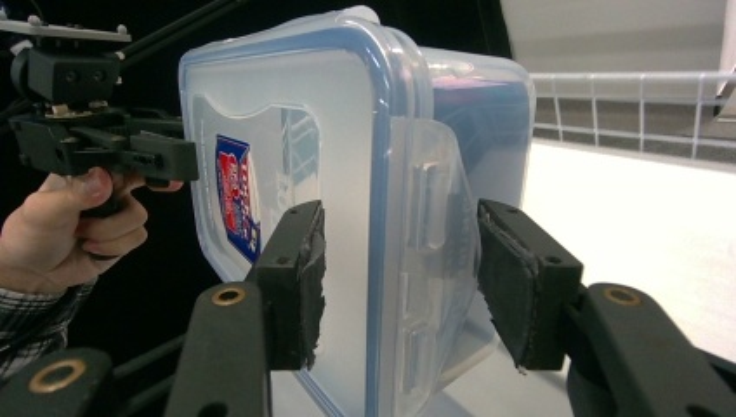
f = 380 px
Behind point [528, 400], at a greater camera distance, sits point [663, 261], by 6 centimeters.
Between point [39, 158] and point [464, 19], the one lying at greater depth is point [464, 19].
The straight-line distance between point [464, 19] and point [636, 37] is 64 centimeters.
Between point [415, 134] and point [203, 110], the one that comes first in depth is point [415, 134].
As far as I can tell, point [636, 37] is 137 centimeters from the camera.
The segment joining point [203, 110] and point [39, 158] has a length of 11 centimeters.
